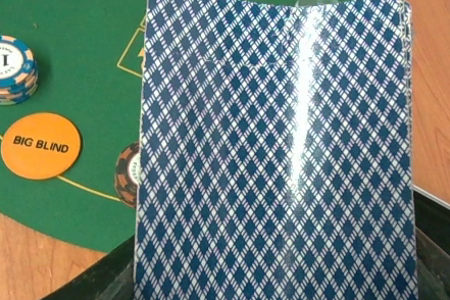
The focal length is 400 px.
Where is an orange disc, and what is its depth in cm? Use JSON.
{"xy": [41, 144], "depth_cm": 28.3}
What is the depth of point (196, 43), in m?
0.080
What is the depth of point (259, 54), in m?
0.083
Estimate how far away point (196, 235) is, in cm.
7.0
